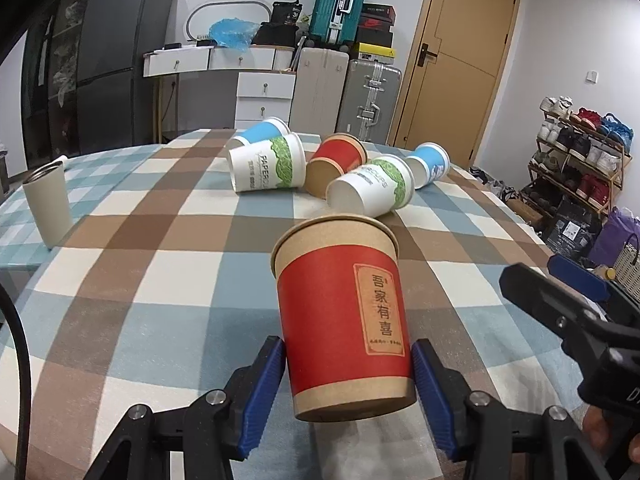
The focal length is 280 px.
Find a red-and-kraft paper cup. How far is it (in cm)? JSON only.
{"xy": [343, 312], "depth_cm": 11.8}
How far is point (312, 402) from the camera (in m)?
0.11
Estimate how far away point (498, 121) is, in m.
2.54
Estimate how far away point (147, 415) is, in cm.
6.3
